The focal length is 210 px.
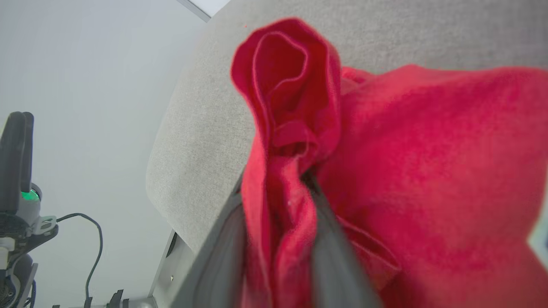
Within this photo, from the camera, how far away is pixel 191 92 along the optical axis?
1.285ft

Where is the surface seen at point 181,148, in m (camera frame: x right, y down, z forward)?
(-0.152, -0.005, 0.346)

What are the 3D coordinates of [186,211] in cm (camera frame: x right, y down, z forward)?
(-11.9, 8.3, 28.5)

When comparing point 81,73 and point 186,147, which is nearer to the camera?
point 186,147

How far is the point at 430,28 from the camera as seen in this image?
0.409 ft

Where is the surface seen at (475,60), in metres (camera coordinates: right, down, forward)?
(0.104, -0.047, 0.103)

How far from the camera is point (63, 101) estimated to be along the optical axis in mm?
599

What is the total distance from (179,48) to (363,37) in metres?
0.876

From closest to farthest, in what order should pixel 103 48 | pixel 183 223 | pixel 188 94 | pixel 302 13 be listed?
pixel 302 13
pixel 183 223
pixel 188 94
pixel 103 48

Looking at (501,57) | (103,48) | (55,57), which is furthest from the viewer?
(103,48)

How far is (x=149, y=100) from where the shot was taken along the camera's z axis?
0.791 m

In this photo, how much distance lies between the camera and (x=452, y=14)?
0.386ft

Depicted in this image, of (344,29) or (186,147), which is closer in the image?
(344,29)

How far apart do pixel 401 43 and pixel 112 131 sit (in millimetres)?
842

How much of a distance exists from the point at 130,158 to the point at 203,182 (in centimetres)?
62.5

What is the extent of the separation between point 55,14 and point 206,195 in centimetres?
74.5

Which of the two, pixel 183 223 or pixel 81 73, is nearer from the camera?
pixel 183 223

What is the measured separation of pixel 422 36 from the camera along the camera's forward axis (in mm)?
126

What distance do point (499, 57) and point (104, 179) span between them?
36.60 inches

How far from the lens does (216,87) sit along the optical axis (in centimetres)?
31.2

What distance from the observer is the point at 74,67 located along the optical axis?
62.3 centimetres

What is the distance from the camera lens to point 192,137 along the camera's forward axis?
12.87 inches

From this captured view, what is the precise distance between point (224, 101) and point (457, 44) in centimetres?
23.8
